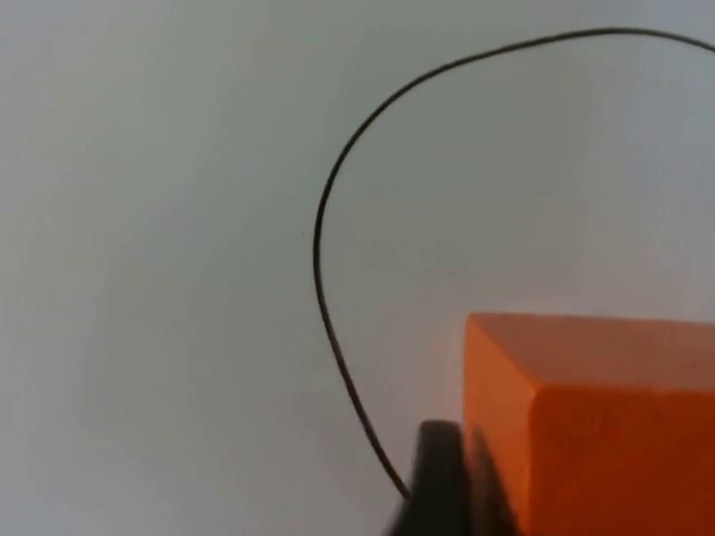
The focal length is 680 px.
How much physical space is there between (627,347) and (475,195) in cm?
4.4

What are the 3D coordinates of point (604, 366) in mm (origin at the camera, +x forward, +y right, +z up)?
(97, 35, -11)

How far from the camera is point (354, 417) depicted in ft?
0.48

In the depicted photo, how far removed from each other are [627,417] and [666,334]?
0.04 metres

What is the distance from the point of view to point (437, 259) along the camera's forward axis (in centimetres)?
14.0

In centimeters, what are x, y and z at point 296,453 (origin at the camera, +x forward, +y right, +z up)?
(14.8, -1.3, -3.6)

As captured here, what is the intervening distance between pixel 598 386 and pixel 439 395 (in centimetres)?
5.9

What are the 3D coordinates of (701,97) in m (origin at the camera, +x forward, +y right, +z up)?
(0.134, 0.067, 0.037)

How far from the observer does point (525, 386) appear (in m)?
0.09

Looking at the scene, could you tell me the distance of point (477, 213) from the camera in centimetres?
13.8

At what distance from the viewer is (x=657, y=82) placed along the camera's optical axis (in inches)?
5.28

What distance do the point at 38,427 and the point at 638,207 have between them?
134mm

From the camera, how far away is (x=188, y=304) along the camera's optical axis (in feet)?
0.47

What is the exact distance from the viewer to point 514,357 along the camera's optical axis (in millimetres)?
102

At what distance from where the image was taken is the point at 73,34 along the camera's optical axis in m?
0.14

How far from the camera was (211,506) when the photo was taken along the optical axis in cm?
15.0

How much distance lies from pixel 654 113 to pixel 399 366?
0.234 feet

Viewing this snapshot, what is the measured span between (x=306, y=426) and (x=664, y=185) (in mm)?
88
